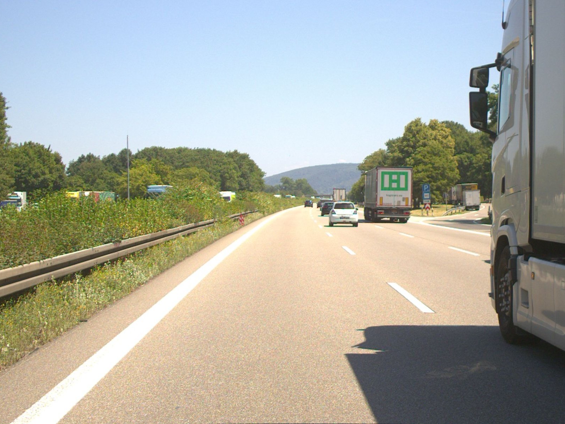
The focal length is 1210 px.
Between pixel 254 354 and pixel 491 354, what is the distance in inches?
93.0

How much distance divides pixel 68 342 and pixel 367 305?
5817 millimetres

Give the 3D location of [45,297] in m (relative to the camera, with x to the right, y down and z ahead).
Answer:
(-2.90, 1.04, 14.82)

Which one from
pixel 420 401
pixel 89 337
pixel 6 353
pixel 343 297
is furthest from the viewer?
pixel 343 297

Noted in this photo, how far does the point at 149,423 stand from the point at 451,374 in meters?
3.40

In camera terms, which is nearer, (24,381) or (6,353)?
(24,381)

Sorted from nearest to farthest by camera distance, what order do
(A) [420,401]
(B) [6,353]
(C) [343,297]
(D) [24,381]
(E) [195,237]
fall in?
(A) [420,401], (D) [24,381], (B) [6,353], (C) [343,297], (E) [195,237]

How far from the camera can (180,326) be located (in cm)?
1447

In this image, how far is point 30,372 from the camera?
1059 centimetres

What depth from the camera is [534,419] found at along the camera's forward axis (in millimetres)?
8463

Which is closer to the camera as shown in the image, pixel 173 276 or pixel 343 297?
pixel 343 297

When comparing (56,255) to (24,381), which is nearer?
(24,381)

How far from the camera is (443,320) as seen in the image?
50.7 ft

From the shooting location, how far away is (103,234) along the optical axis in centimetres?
2165

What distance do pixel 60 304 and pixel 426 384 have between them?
596 centimetres

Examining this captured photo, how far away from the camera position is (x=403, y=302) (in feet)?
59.4

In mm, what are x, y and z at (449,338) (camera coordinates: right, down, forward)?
(1843, 1392, 13363)

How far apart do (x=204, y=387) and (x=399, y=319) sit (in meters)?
6.08

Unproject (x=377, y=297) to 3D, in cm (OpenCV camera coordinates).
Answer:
(148, 132, 1890)

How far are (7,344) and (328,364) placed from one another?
116 inches

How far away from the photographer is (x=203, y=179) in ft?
181

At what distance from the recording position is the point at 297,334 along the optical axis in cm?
1366

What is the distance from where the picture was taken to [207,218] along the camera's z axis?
4215cm
